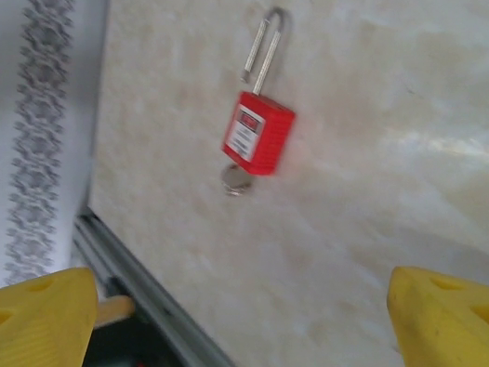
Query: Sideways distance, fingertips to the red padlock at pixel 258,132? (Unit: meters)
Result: 0.012 meters to the right or so.
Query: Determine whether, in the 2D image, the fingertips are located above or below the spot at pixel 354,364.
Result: The fingertips appear above the spot at pixel 354,364 in the 2D image.
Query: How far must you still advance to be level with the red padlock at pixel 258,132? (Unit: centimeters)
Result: I'd say 14.2 centimeters.
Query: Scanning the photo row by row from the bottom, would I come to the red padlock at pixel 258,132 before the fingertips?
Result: No.
